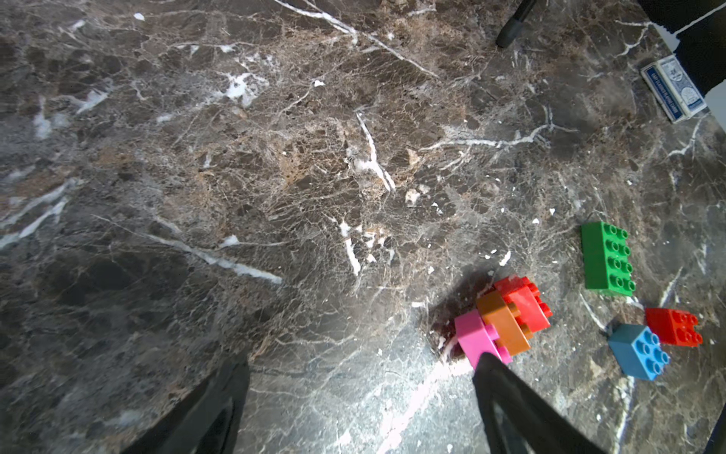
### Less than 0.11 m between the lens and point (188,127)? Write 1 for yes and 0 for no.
0

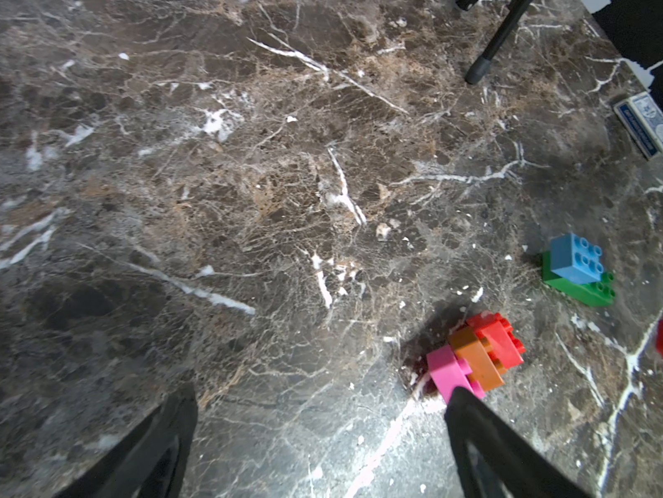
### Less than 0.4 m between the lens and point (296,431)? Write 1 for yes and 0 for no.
1

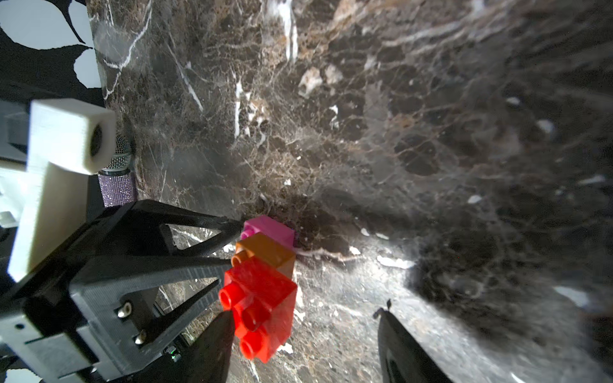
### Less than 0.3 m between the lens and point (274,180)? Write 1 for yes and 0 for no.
1

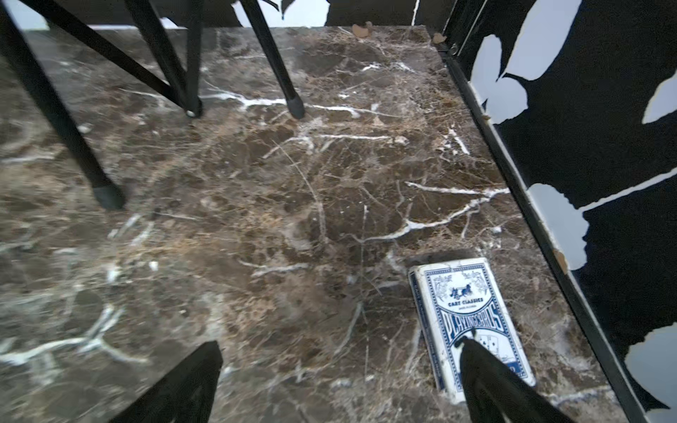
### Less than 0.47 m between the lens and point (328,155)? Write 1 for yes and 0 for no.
1

